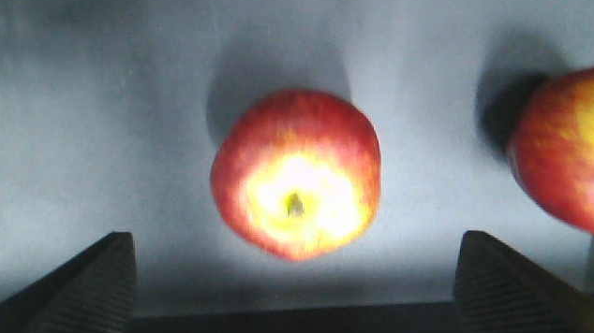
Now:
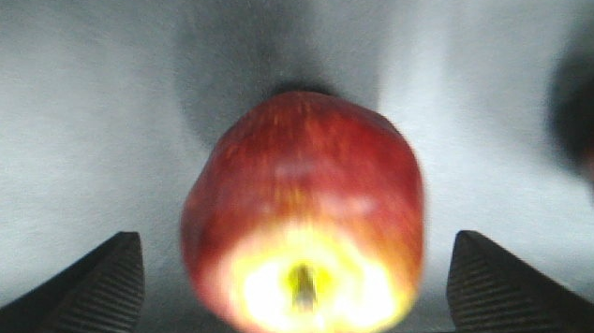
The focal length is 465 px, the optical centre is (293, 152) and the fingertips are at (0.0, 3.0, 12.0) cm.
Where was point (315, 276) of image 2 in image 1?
[303, 201]
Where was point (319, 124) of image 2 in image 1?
[304, 97]
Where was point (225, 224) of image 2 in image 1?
[244, 159]
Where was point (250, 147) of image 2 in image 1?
[261, 112]
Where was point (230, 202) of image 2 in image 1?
[247, 144]
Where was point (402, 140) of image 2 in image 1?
[360, 112]
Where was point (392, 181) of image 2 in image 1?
[352, 131]
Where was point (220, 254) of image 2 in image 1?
[241, 180]
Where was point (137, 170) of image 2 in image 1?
[174, 162]
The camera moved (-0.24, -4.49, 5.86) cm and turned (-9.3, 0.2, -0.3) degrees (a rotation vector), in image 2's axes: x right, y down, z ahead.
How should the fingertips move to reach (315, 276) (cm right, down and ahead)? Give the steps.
Same point in image 1: (303, 201)
Lens distortion: small
With the camera's turn undone = (303, 201) rotated by (9.3, -0.2, 0.3) degrees = (301, 125)
Shift in y = 125 − 276 = -151 px
Pixels from centre = 125 − 152 = -27 px
Depth = (focal length × move down − pixels from centre × move ahead) ÷ shift = (465 × (-4.49) − (-27) × 5.86) ÷ (-151) = (-2087.85 − (-158.22)) ÷ (-151) = -1929.63 ÷ (-151) = 12.8 cm
Right of the camera = (x − centre x) × depth ÷ focal length = (315 − 293) × 12.8 ÷ 465 = 0.6 cm
Down from the camera = (y − centre y) × depth ÷ focal length = (276 − 152) × 12.8 ÷ 465 = 3.4 cm
From the fingertips = (right, down, depth) − fingertips = (0.6, 3.4, 12.8) − (0.0, 3.0, 12.0) = (0.6, 0.4, 0.8) cm
Between the fingers? maybe
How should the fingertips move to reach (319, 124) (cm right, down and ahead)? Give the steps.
Same point in image 1: (304, 97)
Lens distortion: small
With the camera's turn undone = (304, 97) rotated by (9.3, -0.2, 0.3) degrees = (303, 18)
Shift in y = 18 − 124 = -106 px
Pixels from centre = 18 − 152 = -134 px
Depth = (focal length × move down − pixels from centre × move ahead) ÷ shift = (465 × (-4.49) − (-134) × 5.86) ÷ (-106) = (-2087.85 − (-785.24)) ÷ (-106) = -1302.61 ÷ (-106) = 12.3 cm
Right of the camera = (x − centre x) × depth ÷ focal length = (319 − 293) × 12.3 ÷ 465 = 0.7 cm
Down from the camera = (y − centre y) × depth ÷ focal length = (124 − 152) × 12.3 ÷ 465 = -0.7 cm
From the fingertips = (right, down, depth) − fingertips = (0.7, -0.7, 12.3) − (0.0, 3.0, 12.0) = (0.7, -3.7, 0.3) cm
Between the fingers? no
